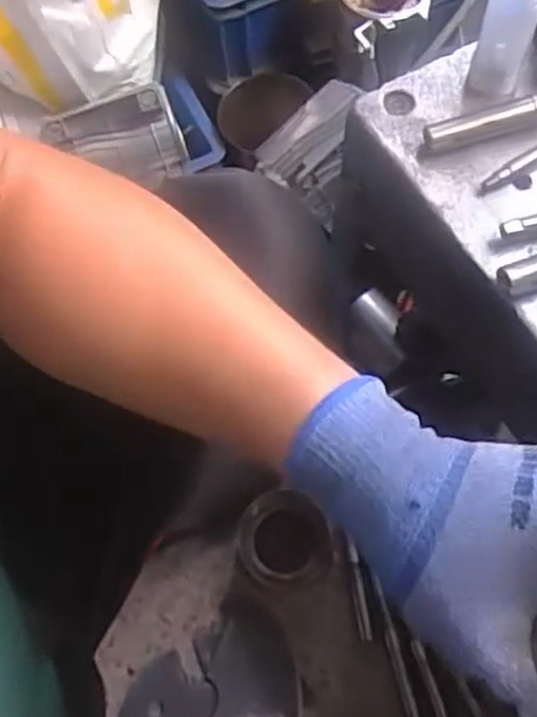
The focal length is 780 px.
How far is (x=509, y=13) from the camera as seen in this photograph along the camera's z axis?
18.43 inches

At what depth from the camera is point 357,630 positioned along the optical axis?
83.1 cm

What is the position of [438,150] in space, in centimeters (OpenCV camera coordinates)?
(11.5, -14.2, 50.8)

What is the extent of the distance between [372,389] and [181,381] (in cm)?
8.7

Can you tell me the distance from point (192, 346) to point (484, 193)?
0.253 m

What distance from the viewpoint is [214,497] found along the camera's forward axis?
2.665 feet

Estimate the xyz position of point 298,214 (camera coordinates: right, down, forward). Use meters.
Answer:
(0.019, -0.096, 0.496)

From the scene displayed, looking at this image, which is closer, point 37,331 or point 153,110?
point 37,331

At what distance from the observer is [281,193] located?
48.6 cm

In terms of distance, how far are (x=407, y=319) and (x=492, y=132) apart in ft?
1.091

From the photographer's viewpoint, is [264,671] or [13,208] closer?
[13,208]

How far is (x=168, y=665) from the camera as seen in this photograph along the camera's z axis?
825 millimetres

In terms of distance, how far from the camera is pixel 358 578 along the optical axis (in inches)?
33.07

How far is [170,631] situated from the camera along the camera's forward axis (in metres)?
0.839

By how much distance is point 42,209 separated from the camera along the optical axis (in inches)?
14.66

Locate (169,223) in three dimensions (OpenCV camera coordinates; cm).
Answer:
(-5.1, -7.1, 39.4)

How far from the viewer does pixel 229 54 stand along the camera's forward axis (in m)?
0.859

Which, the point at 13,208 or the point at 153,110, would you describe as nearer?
the point at 13,208

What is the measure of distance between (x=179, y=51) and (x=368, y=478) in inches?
27.47

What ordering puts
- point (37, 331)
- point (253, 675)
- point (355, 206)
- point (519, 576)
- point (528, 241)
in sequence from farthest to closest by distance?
point (253, 675)
point (355, 206)
point (528, 241)
point (37, 331)
point (519, 576)

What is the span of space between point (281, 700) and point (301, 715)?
0.073 ft

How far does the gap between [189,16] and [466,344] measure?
46.9 centimetres

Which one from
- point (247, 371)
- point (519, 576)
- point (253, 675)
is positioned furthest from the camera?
point (253, 675)
